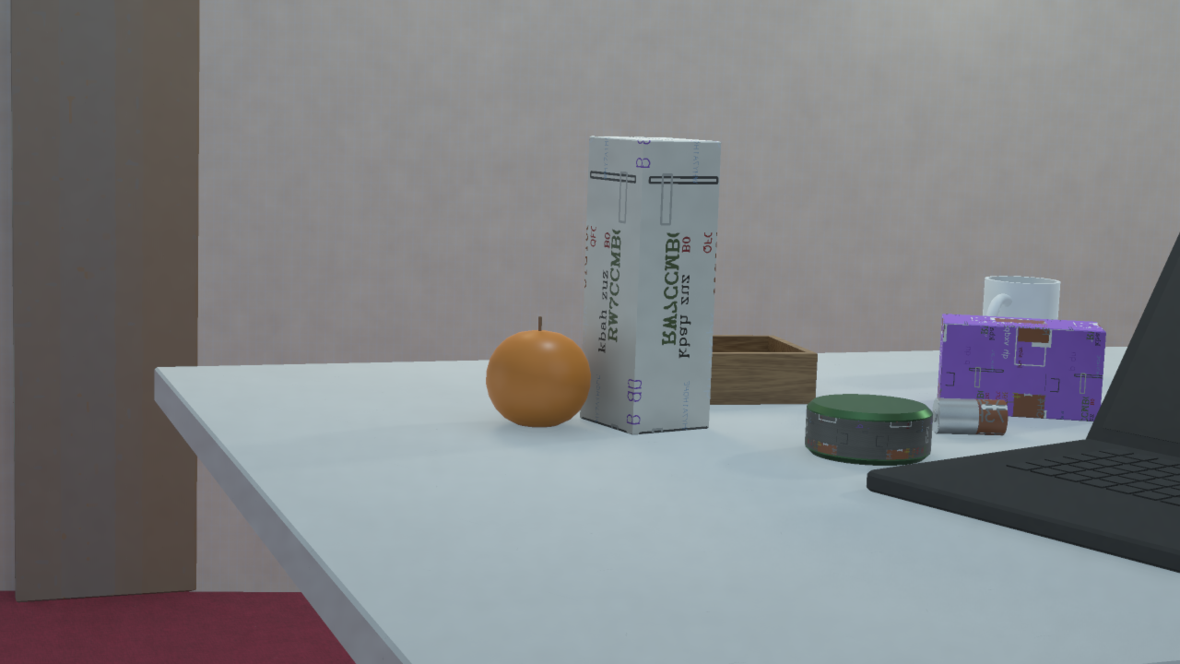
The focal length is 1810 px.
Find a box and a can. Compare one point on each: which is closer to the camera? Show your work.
Box: at (1024, 364), depth ≈ 139.8 cm
Can: at (868, 429), depth ≈ 119.2 cm
Comparison: 119.2 < 139.8
Closer: can
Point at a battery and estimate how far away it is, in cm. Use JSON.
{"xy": [970, 416], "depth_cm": 130.9}
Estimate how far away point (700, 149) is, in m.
1.275
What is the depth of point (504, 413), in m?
1.278
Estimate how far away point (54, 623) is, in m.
3.569
